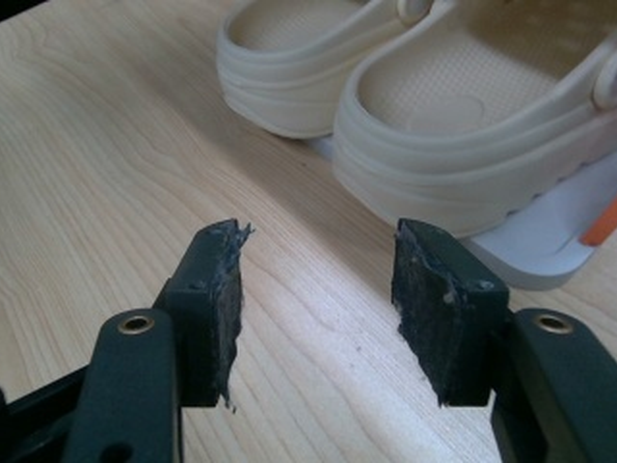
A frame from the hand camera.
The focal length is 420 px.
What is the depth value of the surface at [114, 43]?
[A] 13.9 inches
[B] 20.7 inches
[A]
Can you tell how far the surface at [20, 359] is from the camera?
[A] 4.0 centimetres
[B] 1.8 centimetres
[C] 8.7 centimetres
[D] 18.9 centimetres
[D]
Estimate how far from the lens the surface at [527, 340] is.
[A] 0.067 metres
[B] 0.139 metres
[A]
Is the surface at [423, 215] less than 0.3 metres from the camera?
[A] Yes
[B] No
[A]
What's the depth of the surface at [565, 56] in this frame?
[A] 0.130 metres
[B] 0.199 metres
[B]
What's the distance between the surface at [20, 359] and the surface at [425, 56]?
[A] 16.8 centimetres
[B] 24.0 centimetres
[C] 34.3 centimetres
[B]
